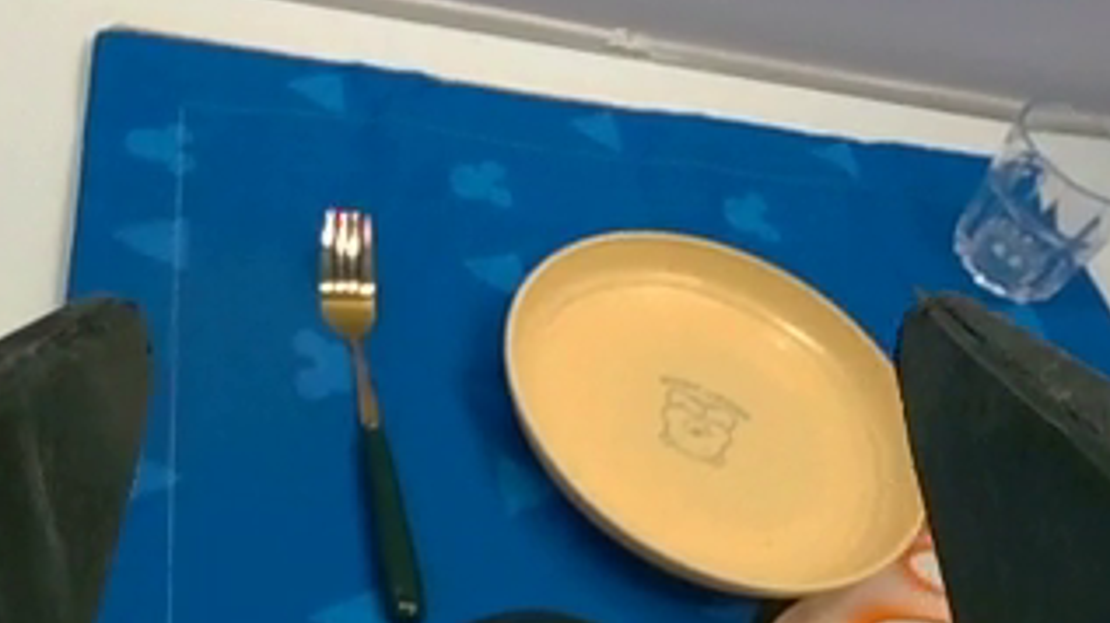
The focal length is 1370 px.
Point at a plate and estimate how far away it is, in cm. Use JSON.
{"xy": [702, 404], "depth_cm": 61.5}
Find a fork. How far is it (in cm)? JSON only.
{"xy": [344, 239], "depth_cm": 61.0}
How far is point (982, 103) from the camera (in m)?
0.923
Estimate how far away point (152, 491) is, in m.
0.492
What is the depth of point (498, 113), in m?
0.725
